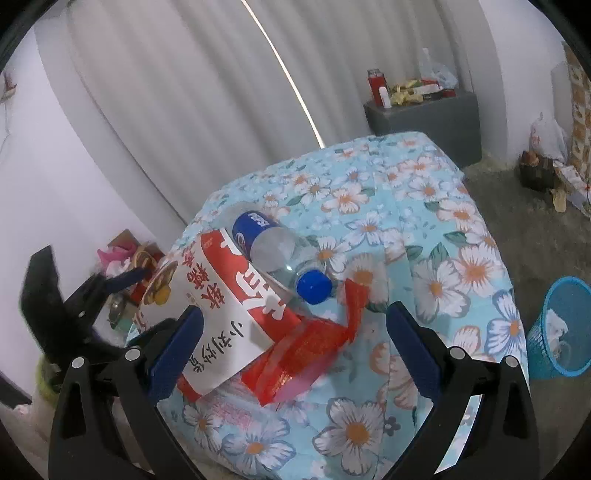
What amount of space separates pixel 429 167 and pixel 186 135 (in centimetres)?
122.7

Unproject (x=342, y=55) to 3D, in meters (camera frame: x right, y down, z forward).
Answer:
(0.227, -0.869, 0.762)

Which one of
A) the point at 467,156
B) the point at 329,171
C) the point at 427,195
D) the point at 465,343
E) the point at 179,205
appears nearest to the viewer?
the point at 465,343

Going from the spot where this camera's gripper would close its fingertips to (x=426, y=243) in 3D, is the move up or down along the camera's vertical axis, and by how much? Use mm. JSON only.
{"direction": "up", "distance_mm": 38}

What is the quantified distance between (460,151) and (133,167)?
1.859 metres

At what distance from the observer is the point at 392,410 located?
0.436 ft

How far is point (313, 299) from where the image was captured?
20.4 centimetres

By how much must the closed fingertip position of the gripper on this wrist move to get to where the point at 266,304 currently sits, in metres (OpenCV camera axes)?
(-0.024, 0.015, 0.060)

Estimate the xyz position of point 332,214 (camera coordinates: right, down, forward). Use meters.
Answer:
(0.059, -0.043, 0.329)

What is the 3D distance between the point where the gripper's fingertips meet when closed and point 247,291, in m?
0.076

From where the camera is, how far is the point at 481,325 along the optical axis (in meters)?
0.141

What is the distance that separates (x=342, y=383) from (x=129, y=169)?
1.494m

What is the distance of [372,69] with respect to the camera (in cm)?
79.9

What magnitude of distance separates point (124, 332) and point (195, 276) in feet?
4.403

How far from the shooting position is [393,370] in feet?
0.513

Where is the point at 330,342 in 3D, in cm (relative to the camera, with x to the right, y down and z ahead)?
(3.1, 8.1, 17.5)

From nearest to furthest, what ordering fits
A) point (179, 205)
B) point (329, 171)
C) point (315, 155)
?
point (329, 171), point (315, 155), point (179, 205)

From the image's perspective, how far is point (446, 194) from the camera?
0.265 meters

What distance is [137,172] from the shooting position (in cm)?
113.7

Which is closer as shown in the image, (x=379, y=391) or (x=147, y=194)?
(x=379, y=391)

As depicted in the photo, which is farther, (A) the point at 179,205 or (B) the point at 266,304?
(A) the point at 179,205

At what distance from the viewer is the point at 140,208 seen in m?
1.131

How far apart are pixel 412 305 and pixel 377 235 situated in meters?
0.100

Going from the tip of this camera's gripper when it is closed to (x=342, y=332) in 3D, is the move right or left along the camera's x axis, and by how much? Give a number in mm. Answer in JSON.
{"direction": "right", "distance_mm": 42}

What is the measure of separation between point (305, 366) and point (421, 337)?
115mm

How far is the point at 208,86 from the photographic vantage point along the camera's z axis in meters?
0.908

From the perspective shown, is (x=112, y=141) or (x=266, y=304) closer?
(x=266, y=304)
